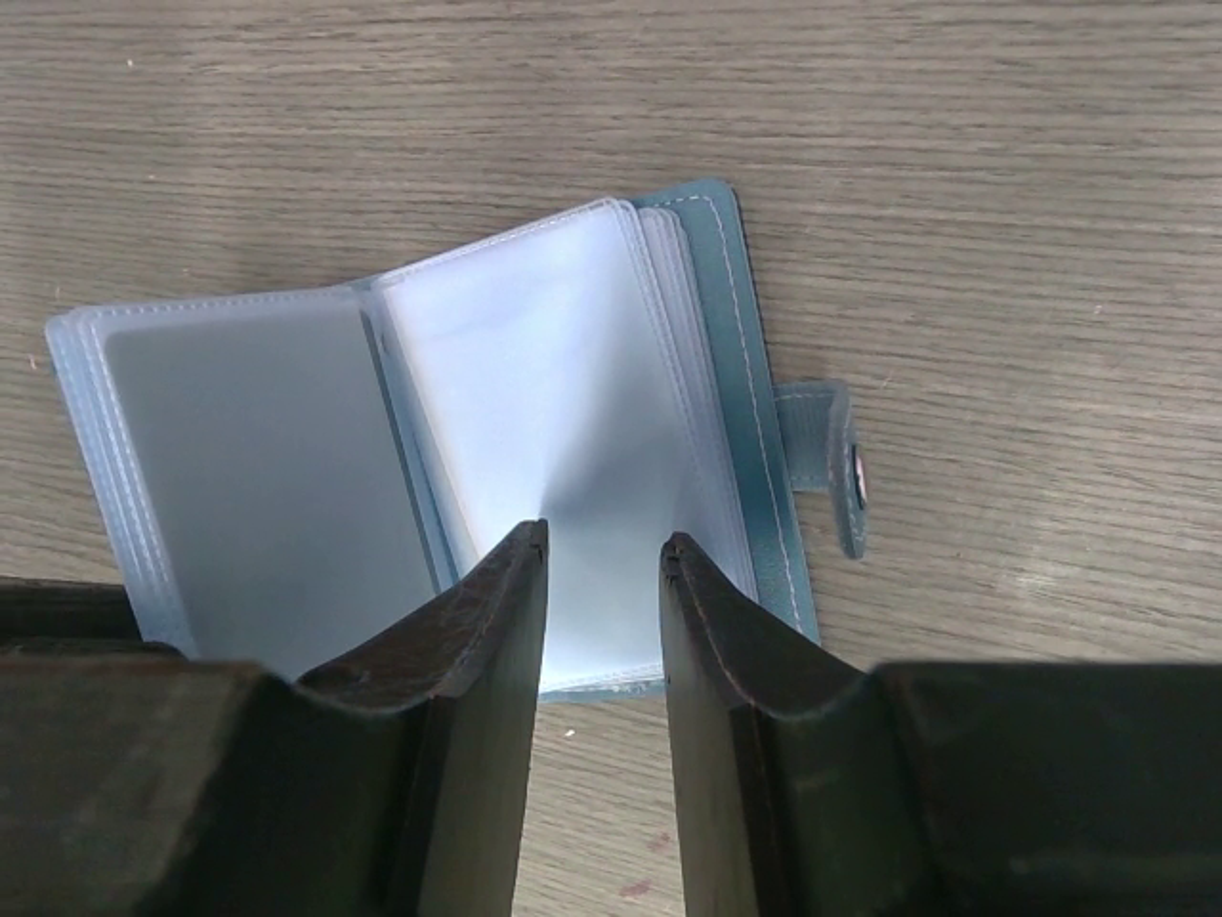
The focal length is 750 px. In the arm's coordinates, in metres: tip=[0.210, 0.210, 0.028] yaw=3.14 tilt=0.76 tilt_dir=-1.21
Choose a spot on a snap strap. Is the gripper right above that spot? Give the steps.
Snap strap: pixel (842, 469)
Where the gripper would land: (608, 540)
Offset right in the picture ≈ 0.046 m
Offset up in the picture ≈ 0.016 m
Picture right, in the arm's axes = (cos(yaw), sin(yaw)) = (cos(3.14), sin(3.14)) = (-1.000, 0.002)
Picture up, in the arm's axes = (-sin(yaw), cos(yaw)) = (-0.002, -1.000)
Move = offset right × picture right + offset up × picture up = 0.046 × (-1.000, 0.002) + 0.016 × (-0.002, -1.000) = (-0.046, -0.016) m
Target = tip + move = (0.210, 0.210) + (-0.046, -0.016) = (0.164, 0.194) m
Length of the move = √((-0.046)² + (-0.016)²) = 0.049 m
Lined up (within 0.02 m)? 0.049 ≥ 0.02, so no
